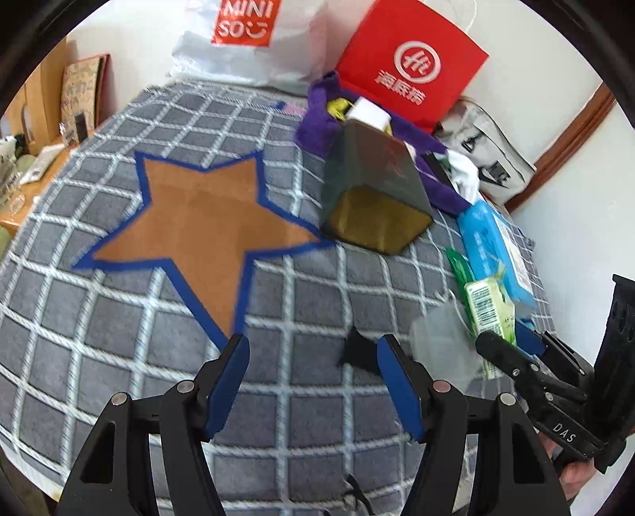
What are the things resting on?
A grey and white checked blanket
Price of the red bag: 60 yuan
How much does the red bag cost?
60 yuan
Are the camera and pixel (297, 196) separated by more than 8 cm? Answer yes or no.
Yes
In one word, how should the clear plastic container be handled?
Gently
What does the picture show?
Black gripper jaws are held over a grey checked blanket with a star on it, with bags, a purple bin and packages gathered towards the back and right.
